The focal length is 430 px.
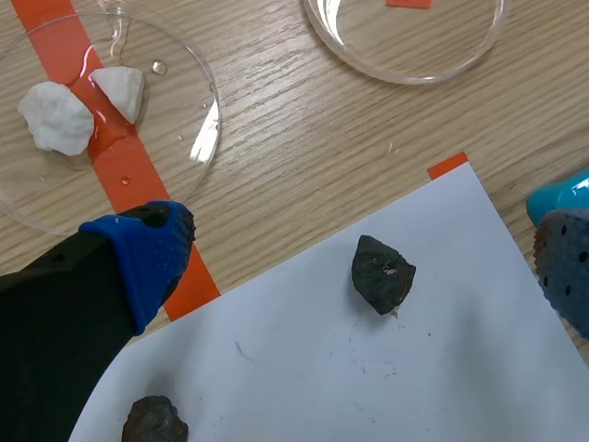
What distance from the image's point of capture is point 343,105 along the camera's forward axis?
0.573 feet

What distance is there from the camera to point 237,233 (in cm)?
16.3

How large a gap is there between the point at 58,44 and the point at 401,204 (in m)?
0.149

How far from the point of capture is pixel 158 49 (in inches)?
6.76

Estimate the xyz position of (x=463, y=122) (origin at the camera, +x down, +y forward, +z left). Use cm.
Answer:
(-4.2, 17.8, -7.2)

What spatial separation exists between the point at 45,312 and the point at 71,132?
0.333ft

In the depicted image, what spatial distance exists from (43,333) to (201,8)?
15.0 cm

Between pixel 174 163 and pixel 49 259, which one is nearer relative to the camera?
pixel 49 259

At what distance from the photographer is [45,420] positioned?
0.071 metres

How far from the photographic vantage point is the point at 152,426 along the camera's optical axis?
136 mm

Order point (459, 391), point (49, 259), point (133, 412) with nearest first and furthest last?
point (49, 259) < point (133, 412) < point (459, 391)

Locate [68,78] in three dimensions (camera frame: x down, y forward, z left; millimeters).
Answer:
(-55, 166, 87)

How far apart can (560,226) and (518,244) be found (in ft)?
0.266

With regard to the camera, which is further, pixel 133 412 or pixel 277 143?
pixel 277 143

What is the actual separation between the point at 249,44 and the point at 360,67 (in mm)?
47

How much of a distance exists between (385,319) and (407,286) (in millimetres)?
18

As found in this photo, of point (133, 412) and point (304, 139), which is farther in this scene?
point (304, 139)

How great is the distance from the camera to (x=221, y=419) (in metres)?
0.152

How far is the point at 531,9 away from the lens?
0.190 m

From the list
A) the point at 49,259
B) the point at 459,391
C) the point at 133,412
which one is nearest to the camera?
the point at 49,259

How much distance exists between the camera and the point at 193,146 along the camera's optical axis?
167mm

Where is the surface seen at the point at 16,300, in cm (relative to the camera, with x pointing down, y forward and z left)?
(1.2, 6.5, 4.1)

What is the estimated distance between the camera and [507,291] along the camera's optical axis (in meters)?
0.167
